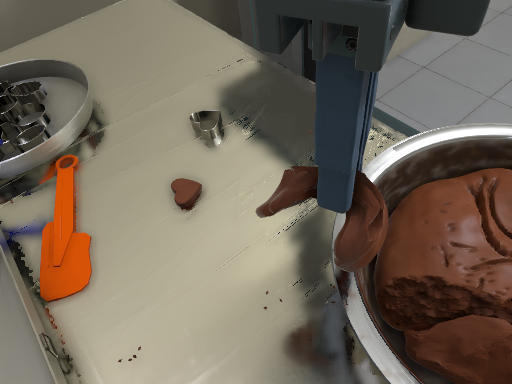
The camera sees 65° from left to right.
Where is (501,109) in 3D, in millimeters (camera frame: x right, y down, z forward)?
(952, -320, 1558)

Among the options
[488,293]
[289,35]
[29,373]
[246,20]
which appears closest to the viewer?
[289,35]

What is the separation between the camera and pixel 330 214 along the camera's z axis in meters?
0.41

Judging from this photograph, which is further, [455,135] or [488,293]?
[455,135]

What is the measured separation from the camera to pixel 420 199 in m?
0.33

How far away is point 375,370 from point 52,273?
1.012 ft

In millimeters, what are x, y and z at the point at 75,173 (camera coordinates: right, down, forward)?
(-217, -22, 483)

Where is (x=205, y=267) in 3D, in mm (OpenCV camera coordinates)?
(-48, 72, 383)

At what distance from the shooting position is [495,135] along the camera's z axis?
33.8 centimetres

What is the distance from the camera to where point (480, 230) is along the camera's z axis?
30.3 cm

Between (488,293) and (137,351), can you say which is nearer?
(488,293)

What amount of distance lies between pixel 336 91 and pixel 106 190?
0.37 meters

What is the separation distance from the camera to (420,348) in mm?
291

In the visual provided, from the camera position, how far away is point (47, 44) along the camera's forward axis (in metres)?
0.69

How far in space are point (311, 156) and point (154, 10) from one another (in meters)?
0.47

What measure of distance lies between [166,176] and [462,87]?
1589 millimetres

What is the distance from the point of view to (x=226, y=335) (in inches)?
13.37

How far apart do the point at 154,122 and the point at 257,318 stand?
0.30 metres

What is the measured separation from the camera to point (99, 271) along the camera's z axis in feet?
1.29

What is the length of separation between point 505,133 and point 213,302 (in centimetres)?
28.9

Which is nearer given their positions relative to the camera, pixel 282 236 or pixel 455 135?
pixel 455 135

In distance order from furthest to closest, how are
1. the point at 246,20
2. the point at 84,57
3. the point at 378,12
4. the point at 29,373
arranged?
the point at 246,20
the point at 84,57
the point at 29,373
the point at 378,12

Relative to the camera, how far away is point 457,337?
280mm
